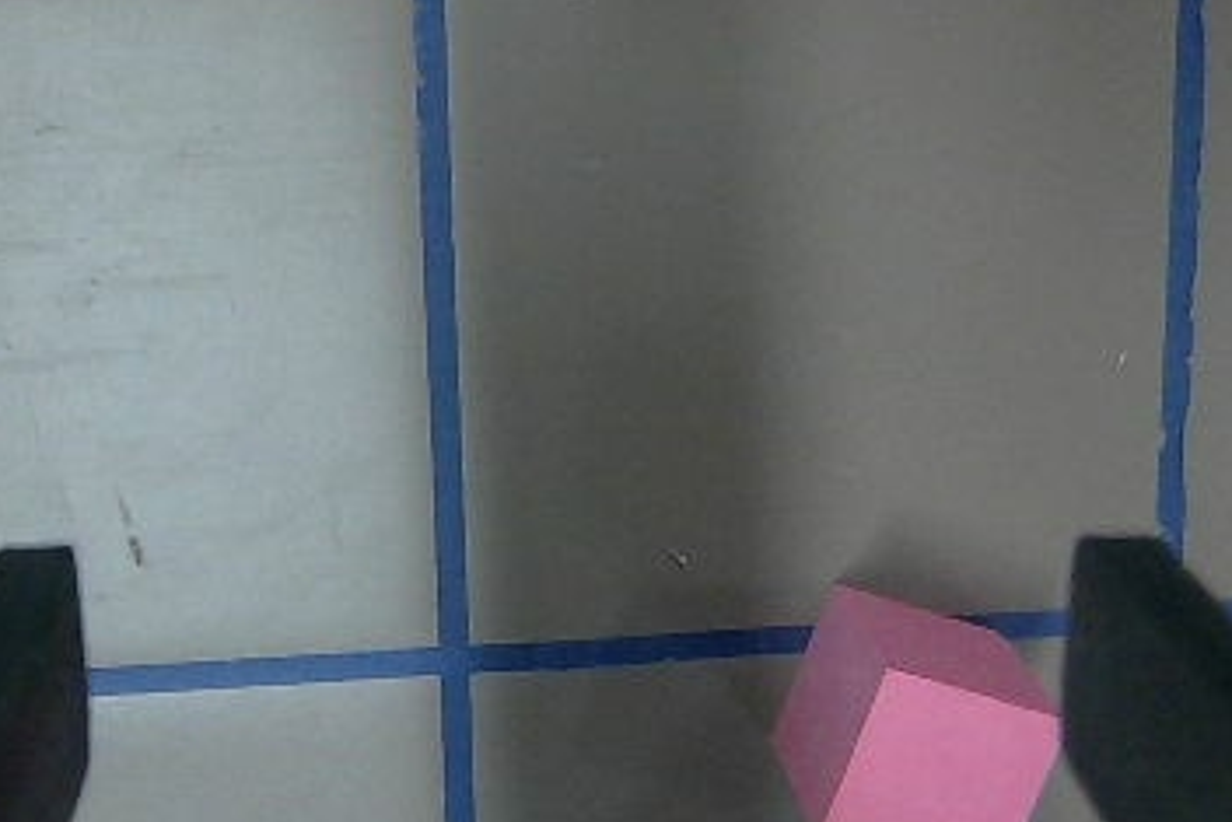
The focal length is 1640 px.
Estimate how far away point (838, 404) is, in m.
0.534
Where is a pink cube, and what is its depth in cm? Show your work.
Location: (922, 725)
Opposite edges: (788, 697), (1043, 782)
Size in pixels = √((1043 - 788)² + (782 - 697)²) = 269 px
Actual size ≈ 8.2 cm
Distance = focal length · actual size / size in pixels = 1640 · 8.2 / 269 = 50.0 cm
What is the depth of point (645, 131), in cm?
51.6
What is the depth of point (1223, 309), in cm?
53.3
